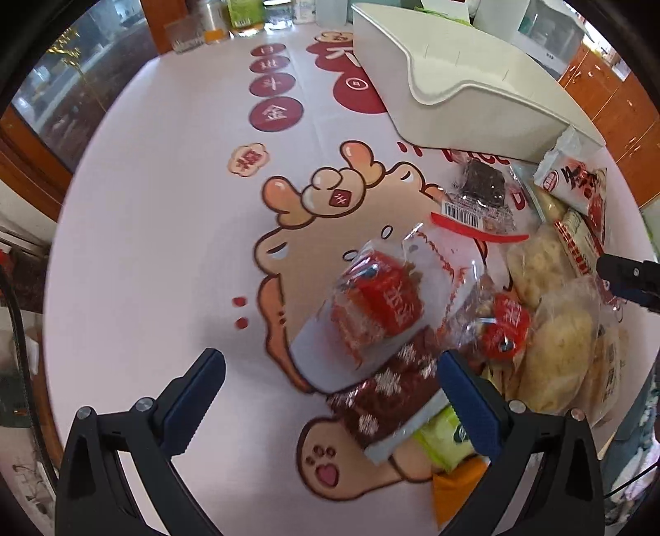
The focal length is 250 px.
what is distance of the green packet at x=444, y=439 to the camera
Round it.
12 centimetres.
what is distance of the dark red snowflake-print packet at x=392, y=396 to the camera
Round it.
13 centimetres.
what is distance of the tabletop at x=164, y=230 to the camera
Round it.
18 centimetres.
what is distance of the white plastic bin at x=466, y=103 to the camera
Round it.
16 centimetres.
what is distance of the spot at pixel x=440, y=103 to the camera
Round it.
16 centimetres.
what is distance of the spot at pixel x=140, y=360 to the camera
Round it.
15 centimetres.
